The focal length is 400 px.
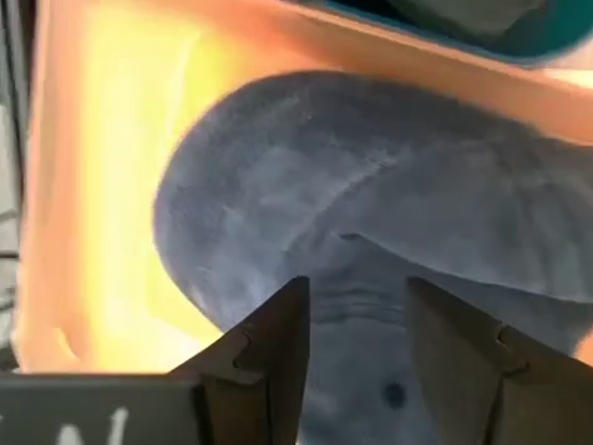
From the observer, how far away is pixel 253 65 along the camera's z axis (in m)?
0.18

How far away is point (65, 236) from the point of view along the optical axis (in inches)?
9.09

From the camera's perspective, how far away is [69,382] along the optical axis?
36 millimetres

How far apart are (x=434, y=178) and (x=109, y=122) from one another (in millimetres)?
184

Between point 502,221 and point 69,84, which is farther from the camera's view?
point 69,84

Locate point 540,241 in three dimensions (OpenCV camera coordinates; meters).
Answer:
(0.066, 0.005, 0.105)

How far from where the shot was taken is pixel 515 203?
4.18 inches

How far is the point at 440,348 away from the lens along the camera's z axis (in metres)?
0.08

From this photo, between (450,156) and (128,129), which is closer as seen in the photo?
(450,156)

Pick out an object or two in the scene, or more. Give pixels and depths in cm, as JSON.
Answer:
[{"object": "crown", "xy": [350, 266], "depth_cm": 11.6}]

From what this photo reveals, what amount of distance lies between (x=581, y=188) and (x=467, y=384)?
0.236 feet

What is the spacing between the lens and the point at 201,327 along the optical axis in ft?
0.74

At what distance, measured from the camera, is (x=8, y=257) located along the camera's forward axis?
1.80 m

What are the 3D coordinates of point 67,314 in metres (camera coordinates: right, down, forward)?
(-0.138, 0.056, 0.251)

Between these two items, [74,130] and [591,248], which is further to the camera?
[74,130]

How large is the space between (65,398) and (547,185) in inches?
4.54

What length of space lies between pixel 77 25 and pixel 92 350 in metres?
0.19

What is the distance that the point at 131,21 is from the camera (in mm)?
203
